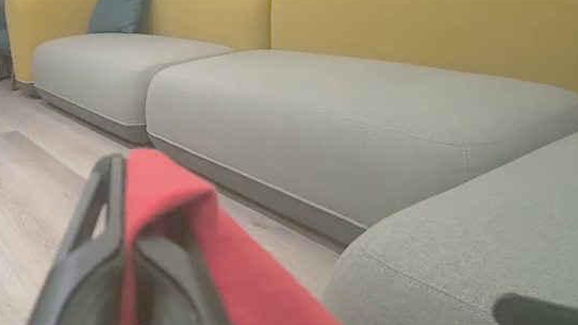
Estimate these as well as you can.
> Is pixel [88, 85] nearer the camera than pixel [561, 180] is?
No.
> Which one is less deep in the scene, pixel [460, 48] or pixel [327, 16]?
Pixel [460, 48].
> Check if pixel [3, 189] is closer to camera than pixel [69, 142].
Yes.
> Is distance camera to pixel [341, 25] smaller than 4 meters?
Yes.
